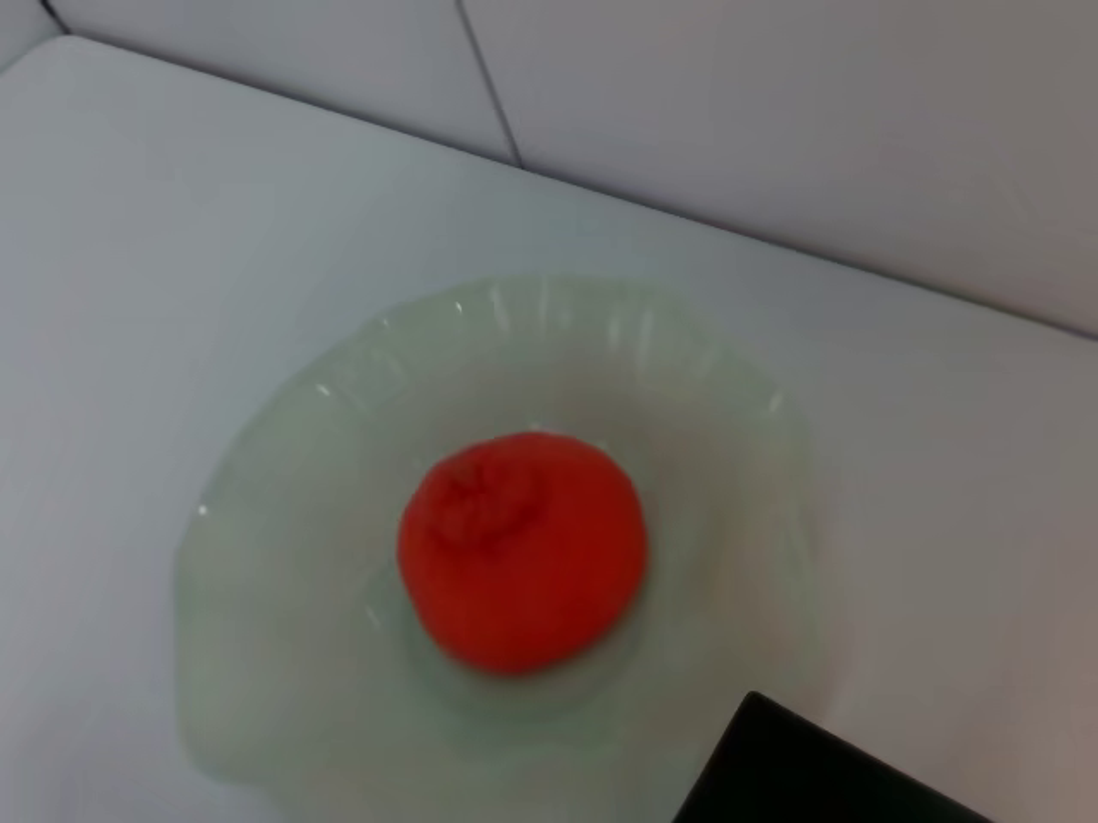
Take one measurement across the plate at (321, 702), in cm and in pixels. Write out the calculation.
True size ≈ 21.4 cm
Opposite edges: (180, 549), (805, 549)
Size in pixels = 805 - 180 = 625 px
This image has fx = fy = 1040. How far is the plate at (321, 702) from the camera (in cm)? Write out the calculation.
Distance = focal length × true size / size in pixels = 1040 × 21.4 / 625 = 35.6 cm
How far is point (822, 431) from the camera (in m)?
0.384
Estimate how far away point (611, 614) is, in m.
0.337
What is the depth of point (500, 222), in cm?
49.4
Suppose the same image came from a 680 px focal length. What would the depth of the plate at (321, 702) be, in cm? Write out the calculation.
Distance = focal length × true size / size in pixels = 680 × 21.4 / 625 = 23.3 cm
